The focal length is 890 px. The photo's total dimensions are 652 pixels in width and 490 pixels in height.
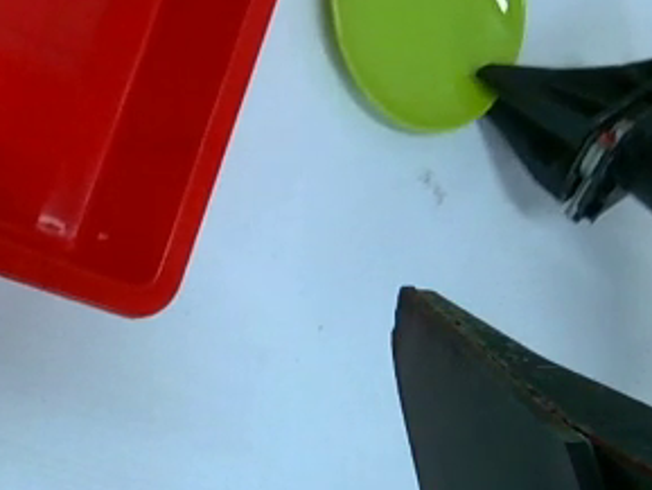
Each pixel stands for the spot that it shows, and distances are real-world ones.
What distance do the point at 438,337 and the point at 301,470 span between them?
401 millimetres

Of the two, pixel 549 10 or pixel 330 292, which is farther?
pixel 549 10

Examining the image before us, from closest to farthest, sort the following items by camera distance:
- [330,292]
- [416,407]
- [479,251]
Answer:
[416,407] → [330,292] → [479,251]

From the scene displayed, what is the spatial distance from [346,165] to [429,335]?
0.382 metres

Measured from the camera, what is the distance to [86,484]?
0.427 metres

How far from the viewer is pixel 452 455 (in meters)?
0.121

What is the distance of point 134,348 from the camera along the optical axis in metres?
0.435

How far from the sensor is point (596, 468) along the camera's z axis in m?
0.081

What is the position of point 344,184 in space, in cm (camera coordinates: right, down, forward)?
(0.9, -3.5, 50.9)

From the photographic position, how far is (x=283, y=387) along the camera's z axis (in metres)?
0.496

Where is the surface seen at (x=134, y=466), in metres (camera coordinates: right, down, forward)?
(-0.097, 0.111, 0.442)

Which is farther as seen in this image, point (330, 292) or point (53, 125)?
point (330, 292)

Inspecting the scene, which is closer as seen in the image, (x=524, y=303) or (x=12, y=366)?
(x=12, y=366)

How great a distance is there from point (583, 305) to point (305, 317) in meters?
0.241

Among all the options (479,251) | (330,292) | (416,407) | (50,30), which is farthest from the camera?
(479,251)

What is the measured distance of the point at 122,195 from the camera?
1.278 ft

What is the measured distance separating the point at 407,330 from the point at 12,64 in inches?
11.60

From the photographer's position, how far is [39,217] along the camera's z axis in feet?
1.289

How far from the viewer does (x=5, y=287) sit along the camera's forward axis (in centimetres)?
39.0

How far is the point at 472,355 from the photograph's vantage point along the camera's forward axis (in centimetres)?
11.3

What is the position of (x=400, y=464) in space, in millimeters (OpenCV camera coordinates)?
(43, 132, 558)

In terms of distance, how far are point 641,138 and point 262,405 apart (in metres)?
0.252

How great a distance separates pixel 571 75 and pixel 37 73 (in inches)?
12.39
